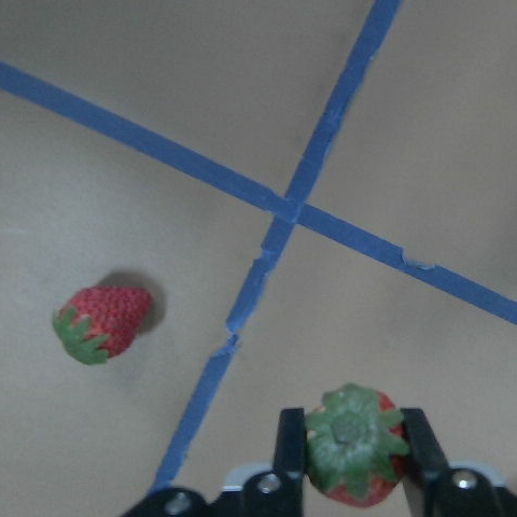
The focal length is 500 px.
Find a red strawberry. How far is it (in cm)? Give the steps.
Position in the image: (98, 323)
Edge pixels: (67, 351), (138, 287)
Size in the image = √((138 − 67)² + (351 − 287)²) = 96 px
Physical size ≈ 3.8 cm
Depth = focal length × physical size ÷ size in the image = 500 × 3.8 ÷ 96 = 19.8 cm
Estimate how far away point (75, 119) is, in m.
0.20
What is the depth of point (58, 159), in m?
0.21
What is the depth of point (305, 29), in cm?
20.0
